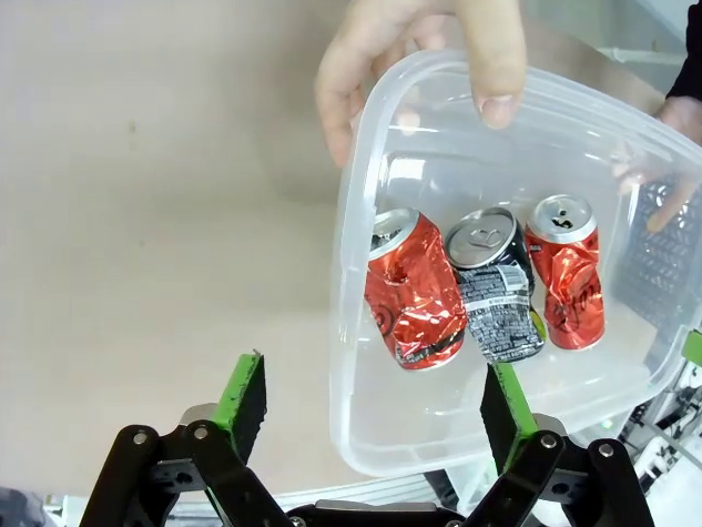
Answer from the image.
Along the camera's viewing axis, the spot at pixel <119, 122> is 25.9 cm out.
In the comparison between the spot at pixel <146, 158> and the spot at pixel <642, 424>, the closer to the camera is the spot at pixel <146, 158>.
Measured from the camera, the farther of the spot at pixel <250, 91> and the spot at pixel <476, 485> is the spot at pixel <476, 485>.
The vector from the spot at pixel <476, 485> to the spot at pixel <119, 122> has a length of 52.1 cm.
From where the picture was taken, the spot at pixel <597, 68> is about 37.3 cm away.
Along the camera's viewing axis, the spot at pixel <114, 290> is 30.3 cm out.
